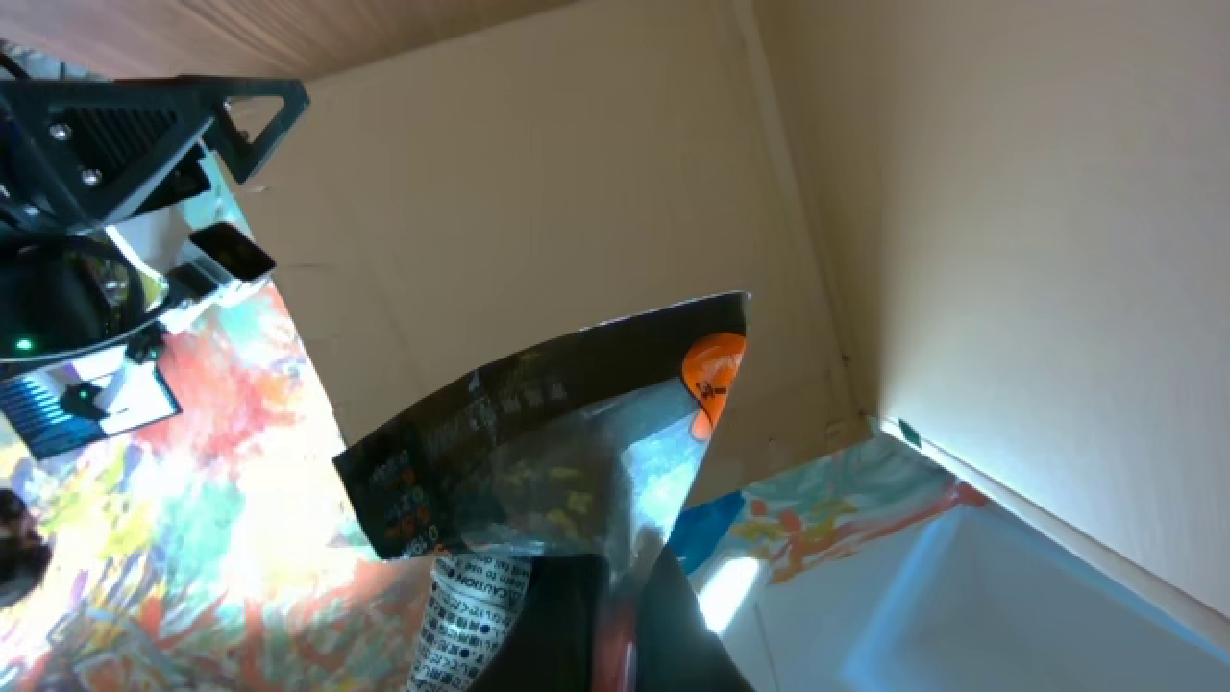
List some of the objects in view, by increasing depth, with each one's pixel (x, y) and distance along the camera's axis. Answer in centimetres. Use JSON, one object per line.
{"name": "cardboard box", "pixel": [437, 214], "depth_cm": 86.5}
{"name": "colorful patterned cloth", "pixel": [210, 544], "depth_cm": 220.6}
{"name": "colorful patterned cloth", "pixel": [796, 521], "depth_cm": 286.1}

